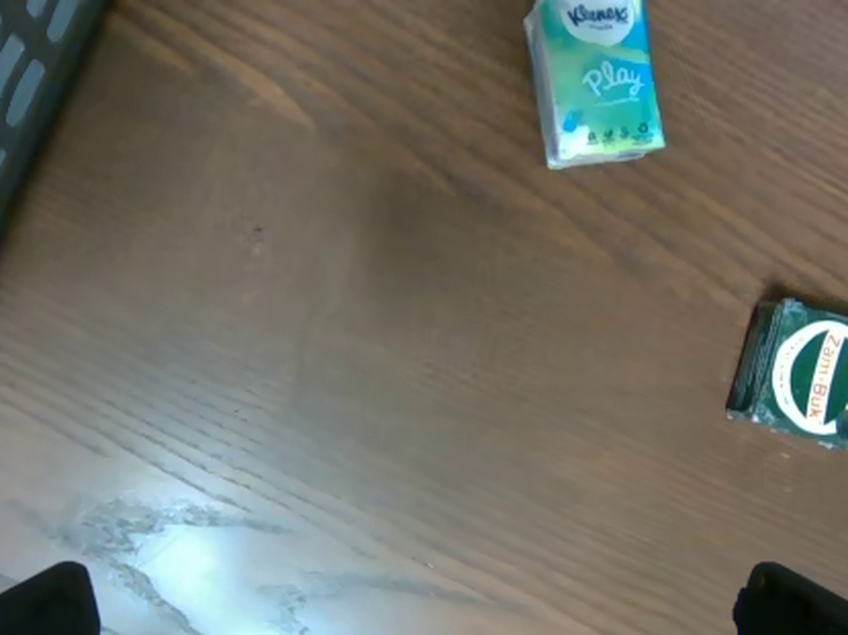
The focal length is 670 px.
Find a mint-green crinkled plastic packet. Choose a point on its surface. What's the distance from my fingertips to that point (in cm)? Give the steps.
Where the fingertips would meet: pixel (405, 603), depth: about 9.5 cm
Mint-green crinkled plastic packet: pixel (599, 113), depth: about 30.0 cm
Forward = object depth - fingertip depth = 30.0 - 9.5 = 20.5 cm
Right of the fingertips: about 8.6 cm
Down from the fingertips: about -15.0 cm
Straight-line distance = sqrt(forward^2 + right^2 + down^2) = sqrt(20.5^2 + 8.6^2 + (-15.0)^2) = 26.8 cm
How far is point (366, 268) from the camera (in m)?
0.321
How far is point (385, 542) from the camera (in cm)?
32.7
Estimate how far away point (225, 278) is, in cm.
31.4
